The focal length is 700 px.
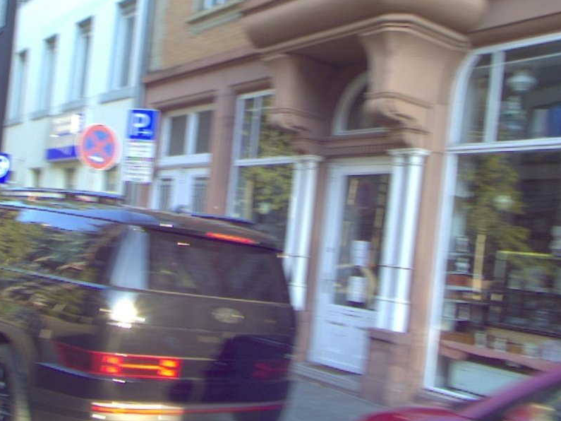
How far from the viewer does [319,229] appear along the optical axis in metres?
9.29

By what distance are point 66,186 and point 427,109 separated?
427 inches

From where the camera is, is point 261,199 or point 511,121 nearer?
point 511,121

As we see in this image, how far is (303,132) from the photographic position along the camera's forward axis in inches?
361

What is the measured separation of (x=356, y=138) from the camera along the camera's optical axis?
8838 millimetres

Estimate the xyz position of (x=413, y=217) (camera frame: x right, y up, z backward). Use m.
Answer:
(1.44, -0.08, -7.98)

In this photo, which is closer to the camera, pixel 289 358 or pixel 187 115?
pixel 289 358

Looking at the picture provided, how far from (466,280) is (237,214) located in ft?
14.2

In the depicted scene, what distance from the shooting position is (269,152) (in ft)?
35.6

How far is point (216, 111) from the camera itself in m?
11.5

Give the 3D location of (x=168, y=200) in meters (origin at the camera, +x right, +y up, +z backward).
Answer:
(-2.12, 0.19, -13.01)

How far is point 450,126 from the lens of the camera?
26.9ft

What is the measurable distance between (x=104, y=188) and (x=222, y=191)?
466cm

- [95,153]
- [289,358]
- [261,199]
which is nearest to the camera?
[289,358]

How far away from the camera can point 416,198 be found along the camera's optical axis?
7986 mm

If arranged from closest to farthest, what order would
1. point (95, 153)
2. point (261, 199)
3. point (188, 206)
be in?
point (95, 153), point (261, 199), point (188, 206)

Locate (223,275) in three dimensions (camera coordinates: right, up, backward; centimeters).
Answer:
(-45, -48, -530)

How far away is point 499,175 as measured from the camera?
13.6 m

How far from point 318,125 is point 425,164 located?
1768 mm

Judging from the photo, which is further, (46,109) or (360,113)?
(46,109)

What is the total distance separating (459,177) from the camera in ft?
27.3

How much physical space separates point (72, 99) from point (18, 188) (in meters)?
3.52

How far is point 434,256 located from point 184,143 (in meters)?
6.91
